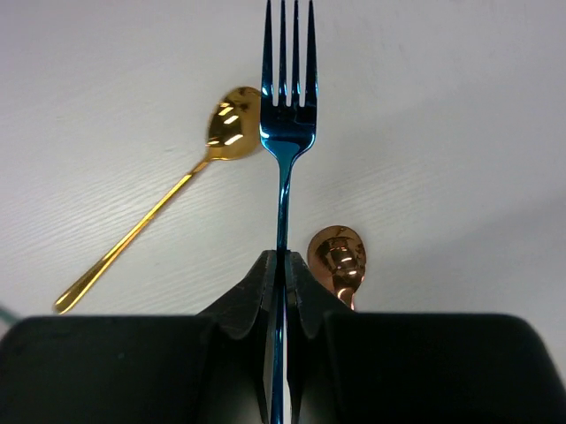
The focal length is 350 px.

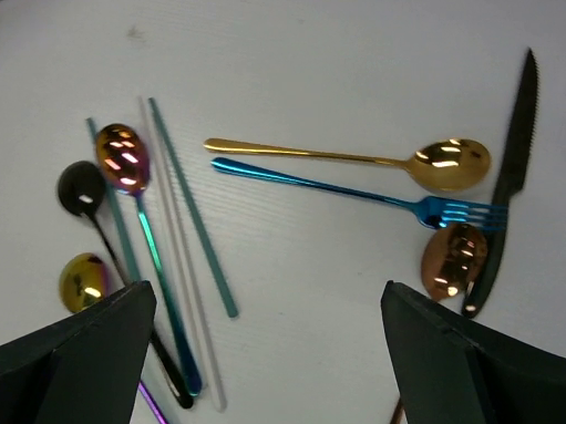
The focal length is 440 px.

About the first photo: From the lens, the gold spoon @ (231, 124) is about 0.23 metres away.
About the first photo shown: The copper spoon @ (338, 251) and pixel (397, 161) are 0.08 metres apart.
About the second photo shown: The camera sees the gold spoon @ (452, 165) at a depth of 0.31 metres.
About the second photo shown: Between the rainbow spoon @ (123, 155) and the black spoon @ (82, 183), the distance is 0.04 metres.
